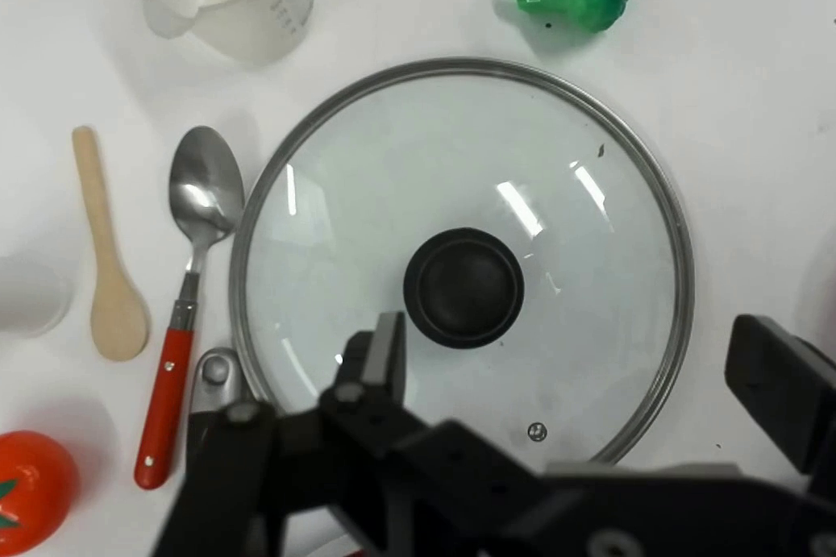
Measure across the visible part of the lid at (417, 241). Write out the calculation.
Actual size ~ 25.2 cm
Opposite edges: (249, 203), (692, 303)
Size in the image = sqrt((692 - 249)**2 + (303 - 203)**2) = 454 px
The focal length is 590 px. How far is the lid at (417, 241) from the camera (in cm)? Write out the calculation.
Distance = focal length * actual size / size in the image = 590 * 25.2 / 454 = 32.7 cm
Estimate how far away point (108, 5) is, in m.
0.34
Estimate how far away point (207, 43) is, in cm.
31.6
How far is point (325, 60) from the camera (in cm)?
33.5
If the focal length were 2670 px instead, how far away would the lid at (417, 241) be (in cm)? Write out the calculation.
Distance = focal length * actual size / size in the image = 2670 * 25.2 / 454 = 148.2 cm
